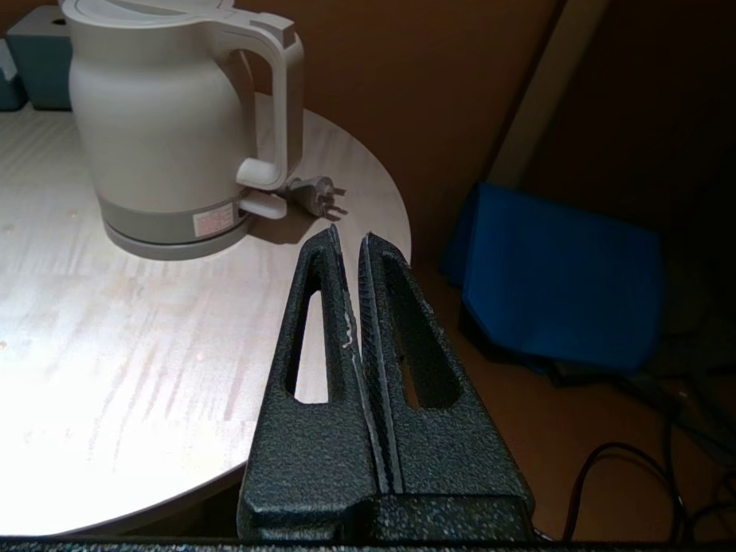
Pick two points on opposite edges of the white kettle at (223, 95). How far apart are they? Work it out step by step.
Actual span ≈ 16.8 cm
Endpoints: (80, 135), (302, 74)
Span in pixels = sqrt((302 - 80)^2 + (135 - 74)^2) = 230 px
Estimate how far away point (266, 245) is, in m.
0.442
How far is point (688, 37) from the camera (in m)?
0.627
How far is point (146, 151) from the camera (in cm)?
35.8
